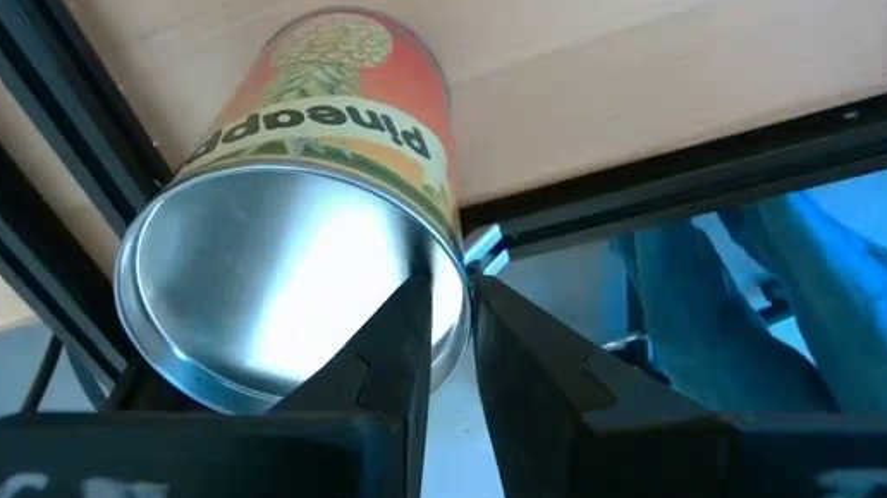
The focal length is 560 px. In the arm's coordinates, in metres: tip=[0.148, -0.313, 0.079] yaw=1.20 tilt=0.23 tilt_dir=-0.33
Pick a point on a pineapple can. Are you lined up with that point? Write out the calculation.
Pineapple can: pixel (337, 146)
Going straight down, the gripper lands at: (420, 109)
Offset right in the image ≈ -0.020 m
Offset up in the image ≈ 0.031 m, after correcting for the viewing angle (in raw pixels, the point is below the landing spot)
Image right, in the arm's axes = (cos(yaw), sin(yaw)) = (cos(1.20), sin(1.20)) = (0.362, 0.932)
Image up, in the arm's axes = (-sin(yaw), cos(yaw)) = (-0.932, 0.362)
Move = offset right × image right + offset up × image up = -0.020 × (0.362, 0.932) + 0.031 × (-0.932, 0.362) = (-0.036, -0.007) m
Goal = tip + move = (0.148, -0.313) + (-0.036, -0.007) = (0.112, -0.320) m
Length of the move = √((-0.036)² + (-0.007)²) = 0.037 m
Lined up (within 0.02 m)? 0.037 ≥ 0.02, so no
